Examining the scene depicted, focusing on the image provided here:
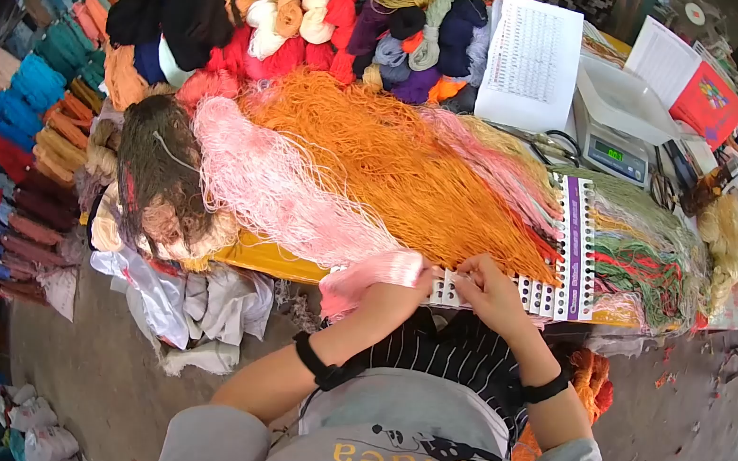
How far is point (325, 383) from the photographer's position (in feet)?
1.10

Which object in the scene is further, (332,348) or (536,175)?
(536,175)

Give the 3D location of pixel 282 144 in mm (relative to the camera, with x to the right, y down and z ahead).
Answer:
(-151, -153, 483)

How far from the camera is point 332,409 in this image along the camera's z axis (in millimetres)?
364

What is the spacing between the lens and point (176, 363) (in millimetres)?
888

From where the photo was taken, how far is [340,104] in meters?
0.48

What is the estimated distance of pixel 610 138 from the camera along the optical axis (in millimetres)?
453

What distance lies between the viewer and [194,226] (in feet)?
1.53

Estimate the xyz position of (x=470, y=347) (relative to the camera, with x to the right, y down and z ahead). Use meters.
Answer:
(0.190, 0.219, 0.495)

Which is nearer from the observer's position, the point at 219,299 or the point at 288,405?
the point at 288,405

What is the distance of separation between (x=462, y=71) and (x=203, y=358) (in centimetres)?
122.5

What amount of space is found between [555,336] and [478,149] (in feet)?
2.63

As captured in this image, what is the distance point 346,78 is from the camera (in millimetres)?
486

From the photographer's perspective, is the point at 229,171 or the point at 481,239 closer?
the point at 481,239

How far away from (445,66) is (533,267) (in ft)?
1.24

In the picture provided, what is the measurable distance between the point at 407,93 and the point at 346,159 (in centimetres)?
17.1

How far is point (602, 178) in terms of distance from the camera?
1.433 ft

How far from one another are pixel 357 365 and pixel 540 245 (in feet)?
1.08

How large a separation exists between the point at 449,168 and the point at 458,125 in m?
0.12

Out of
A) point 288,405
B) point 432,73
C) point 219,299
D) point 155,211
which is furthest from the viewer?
point 219,299

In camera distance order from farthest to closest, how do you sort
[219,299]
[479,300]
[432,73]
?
1. [219,299]
2. [432,73]
3. [479,300]

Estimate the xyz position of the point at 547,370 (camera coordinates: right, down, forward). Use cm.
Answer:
(22.6, 17.5, 28.5)

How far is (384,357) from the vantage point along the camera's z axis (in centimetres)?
45.4
